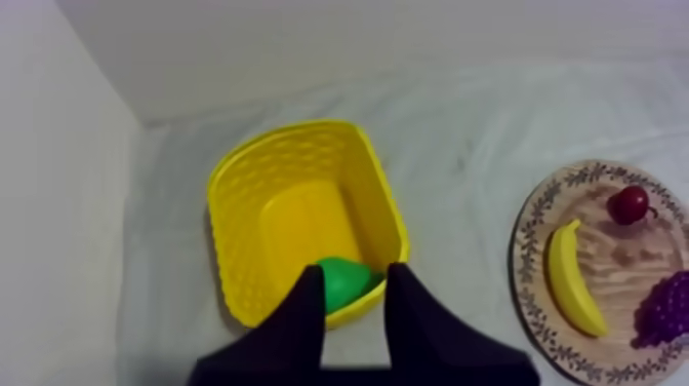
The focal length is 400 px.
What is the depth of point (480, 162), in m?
0.54
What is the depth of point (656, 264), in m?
0.42
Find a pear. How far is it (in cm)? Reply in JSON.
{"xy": [349, 290], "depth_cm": 40.9}
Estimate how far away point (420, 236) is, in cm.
50.3
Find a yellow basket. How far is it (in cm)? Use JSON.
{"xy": [238, 236], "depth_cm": 47.3}
